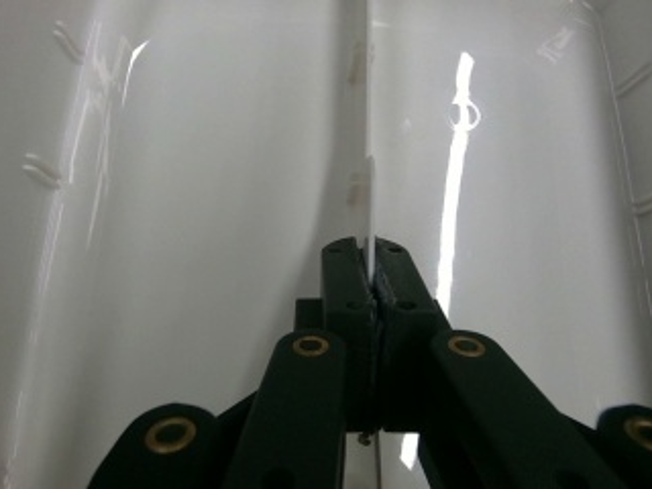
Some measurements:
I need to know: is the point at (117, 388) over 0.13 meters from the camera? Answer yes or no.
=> yes
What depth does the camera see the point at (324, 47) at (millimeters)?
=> 204 millimeters
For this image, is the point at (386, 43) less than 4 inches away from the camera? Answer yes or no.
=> no
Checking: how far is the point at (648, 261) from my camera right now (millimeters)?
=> 188 millimeters
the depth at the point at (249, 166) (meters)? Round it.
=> 0.19 meters
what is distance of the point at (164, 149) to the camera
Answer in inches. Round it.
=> 7 inches
